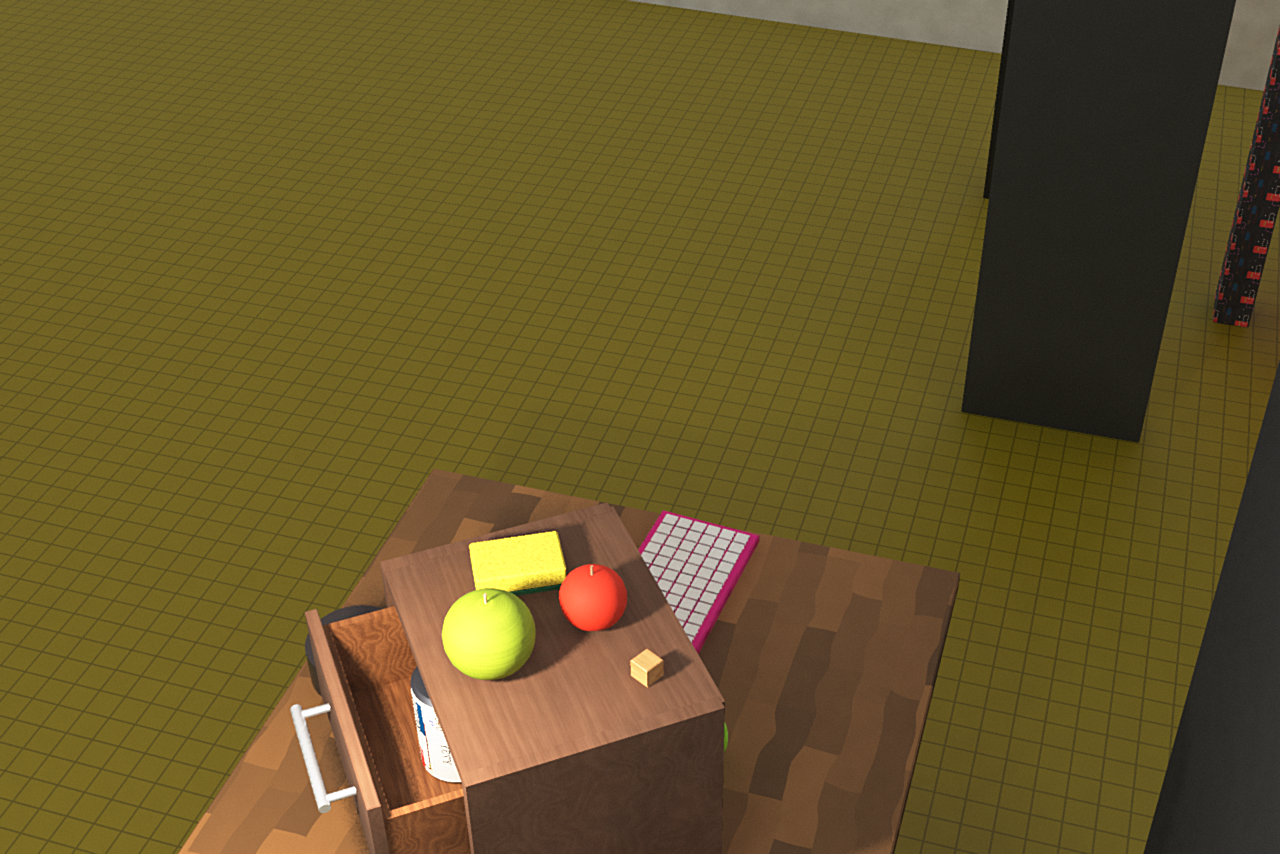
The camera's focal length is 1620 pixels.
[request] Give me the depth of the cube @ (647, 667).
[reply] Approx. 1.43 m.
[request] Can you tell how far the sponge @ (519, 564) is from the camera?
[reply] Approx. 1.53 m.
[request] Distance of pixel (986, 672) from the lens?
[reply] Approx. 2.70 m.
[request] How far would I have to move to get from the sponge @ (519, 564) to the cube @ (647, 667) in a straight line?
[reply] Approx. 0.18 m.
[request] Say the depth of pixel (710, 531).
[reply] Approx. 2.01 m.
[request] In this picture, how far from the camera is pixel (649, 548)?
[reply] Approx. 1.99 m.
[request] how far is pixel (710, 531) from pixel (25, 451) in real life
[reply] Approx. 1.78 m.
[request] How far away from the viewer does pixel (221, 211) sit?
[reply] Approx. 3.95 m.
